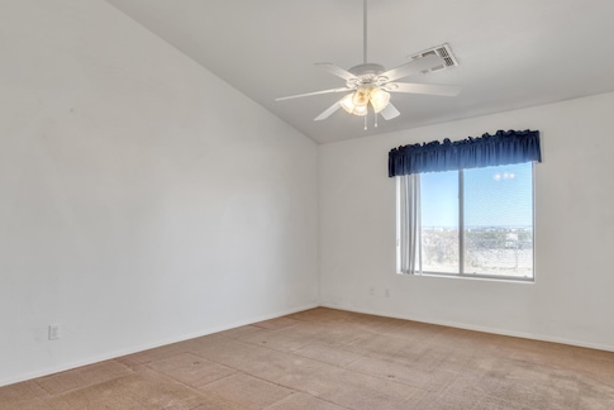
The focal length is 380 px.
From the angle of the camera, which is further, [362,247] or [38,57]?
[362,247]

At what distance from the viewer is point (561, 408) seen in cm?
291

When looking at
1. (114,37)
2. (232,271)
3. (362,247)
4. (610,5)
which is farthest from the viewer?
(362,247)

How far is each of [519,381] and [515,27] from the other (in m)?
3.05

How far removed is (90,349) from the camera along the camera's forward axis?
3.52 m

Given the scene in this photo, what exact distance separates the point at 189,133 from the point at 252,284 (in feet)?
7.29

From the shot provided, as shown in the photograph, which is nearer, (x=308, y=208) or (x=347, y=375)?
(x=347, y=375)

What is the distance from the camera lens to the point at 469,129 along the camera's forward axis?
5288 millimetres

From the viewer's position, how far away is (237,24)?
3.97 meters

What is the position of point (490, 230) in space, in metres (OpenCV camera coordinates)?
(2.34, 0.35, 5.17)

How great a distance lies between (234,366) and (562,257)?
3858mm

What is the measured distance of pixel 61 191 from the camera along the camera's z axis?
3.42 m

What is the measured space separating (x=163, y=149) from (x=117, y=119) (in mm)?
601

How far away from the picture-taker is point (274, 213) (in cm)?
574

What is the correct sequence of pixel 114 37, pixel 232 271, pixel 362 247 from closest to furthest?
pixel 114 37
pixel 232 271
pixel 362 247

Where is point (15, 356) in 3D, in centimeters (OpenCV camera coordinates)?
(-253, 131, 302)

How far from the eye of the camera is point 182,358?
146 inches

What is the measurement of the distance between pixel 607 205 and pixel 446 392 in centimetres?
286

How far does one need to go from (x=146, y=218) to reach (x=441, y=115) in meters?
3.94

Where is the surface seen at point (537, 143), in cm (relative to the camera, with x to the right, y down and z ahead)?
(263, -69, 475)

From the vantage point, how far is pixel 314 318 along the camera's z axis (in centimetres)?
560

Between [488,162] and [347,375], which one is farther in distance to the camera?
[488,162]

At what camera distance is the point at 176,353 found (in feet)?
12.7
